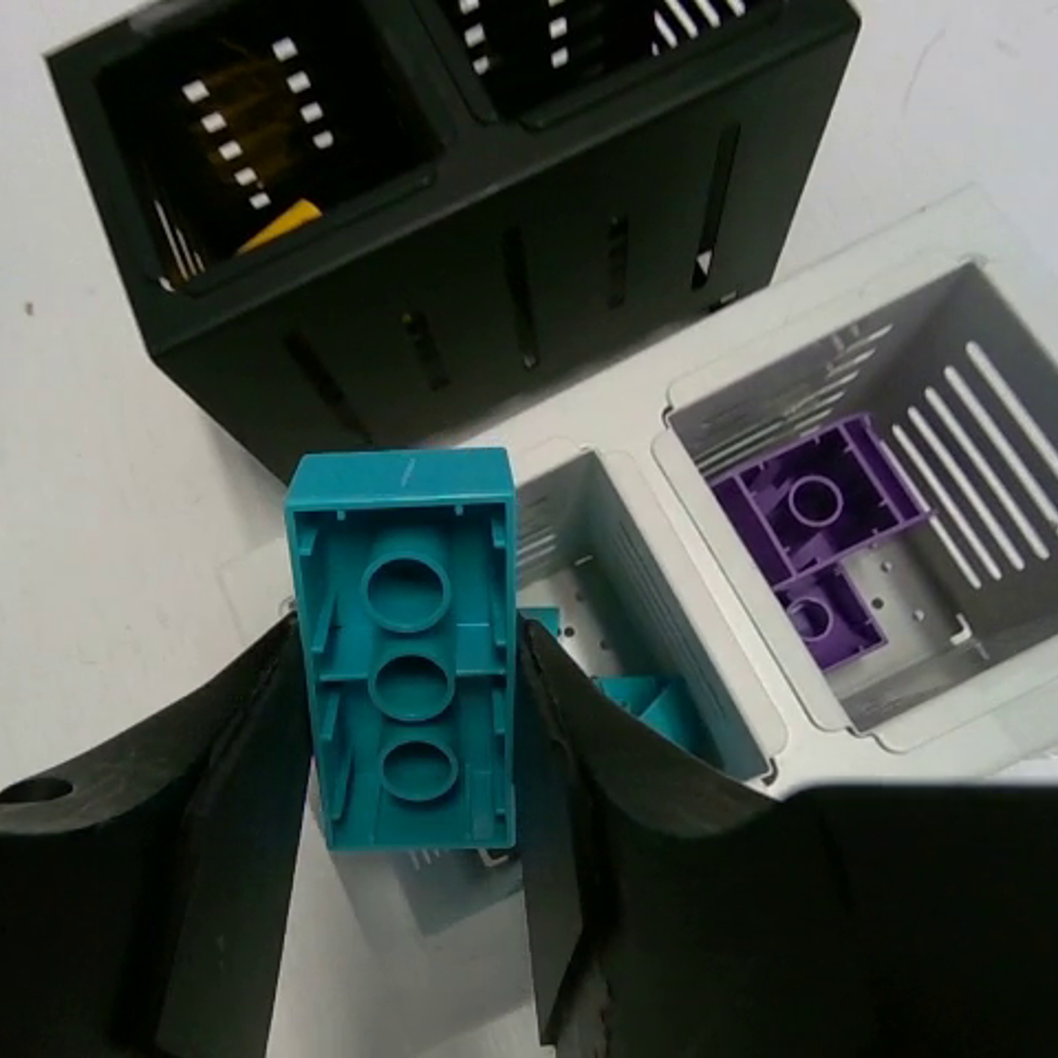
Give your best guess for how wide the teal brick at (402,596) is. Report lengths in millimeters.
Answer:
Around 31 millimeters, I'd say.
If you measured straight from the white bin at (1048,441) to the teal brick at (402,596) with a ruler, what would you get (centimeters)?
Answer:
The distance is about 15.3 centimeters.
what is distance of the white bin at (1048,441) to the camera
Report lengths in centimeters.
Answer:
Close to 18.7 centimeters.
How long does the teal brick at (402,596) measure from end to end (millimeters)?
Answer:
It's about 63 millimeters long.
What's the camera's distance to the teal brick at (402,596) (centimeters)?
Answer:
I'd estimate 12.7 centimeters.
